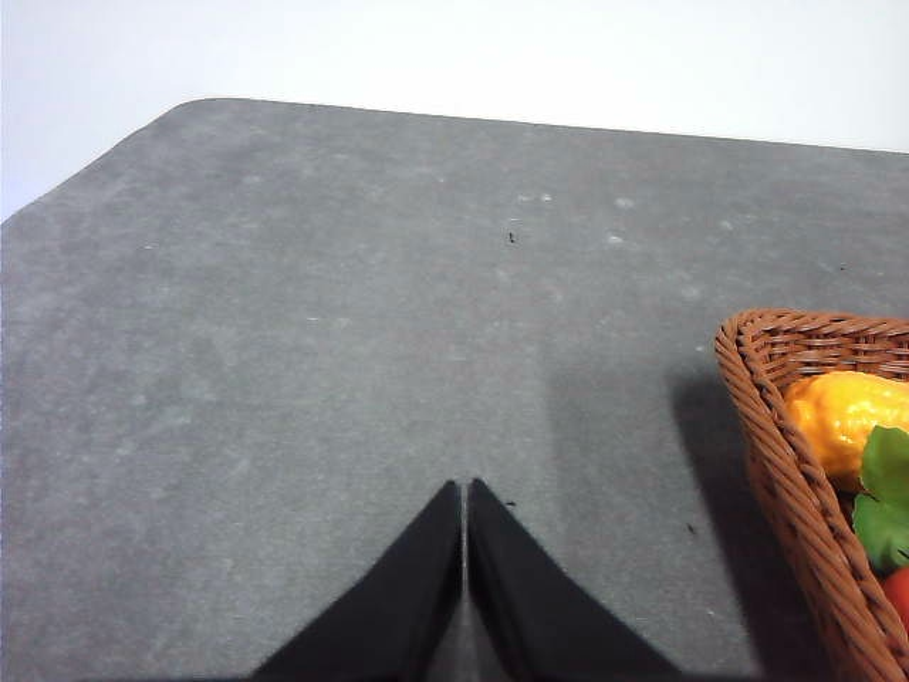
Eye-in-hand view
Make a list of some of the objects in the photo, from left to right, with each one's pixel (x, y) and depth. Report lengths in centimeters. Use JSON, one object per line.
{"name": "brown wicker basket", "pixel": [761, 351], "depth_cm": 28.1}
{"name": "yellow bell pepper", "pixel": [835, 412], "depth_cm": 24.7}

